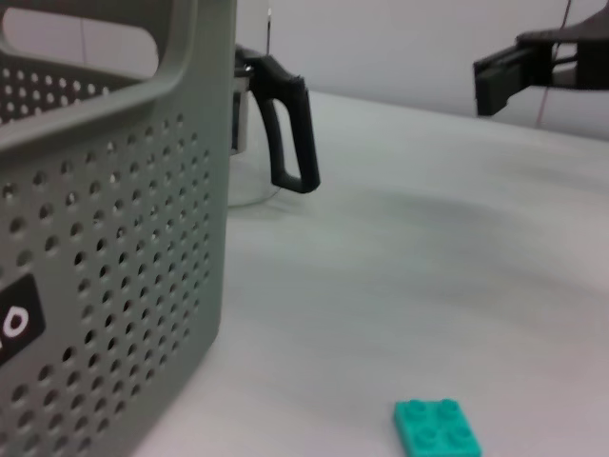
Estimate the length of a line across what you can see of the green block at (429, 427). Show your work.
True size: about 3.3 cm
Edges: (397, 427), (469, 427)
Size in pixels = 469 - 397 = 72 px
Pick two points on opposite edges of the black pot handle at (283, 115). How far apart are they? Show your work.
True size: about 10.8 cm
Edges: (267, 55), (305, 192)
Size in pixels = sqrt((305 - 267)^2 + (192 - 55)^2) = 142 px
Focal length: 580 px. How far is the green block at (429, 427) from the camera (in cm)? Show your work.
Depth = focal length * true size / size in pixels = 580 * 3.3 / 72 = 26.6 cm
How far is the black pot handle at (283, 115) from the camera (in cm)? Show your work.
Depth = focal length * true size / size in pixels = 580 * 10.8 / 142 = 44.1 cm
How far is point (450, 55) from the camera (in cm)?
76.7
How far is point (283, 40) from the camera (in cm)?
84.4
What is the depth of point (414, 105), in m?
0.812
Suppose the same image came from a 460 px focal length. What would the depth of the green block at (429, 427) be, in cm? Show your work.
Depth = focal length * true size / size in pixels = 460 * 3.3 / 72 = 21.1 cm
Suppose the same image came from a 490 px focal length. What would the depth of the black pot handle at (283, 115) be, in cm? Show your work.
Depth = focal length * true size / size in pixels = 490 * 10.8 / 142 = 37.3 cm
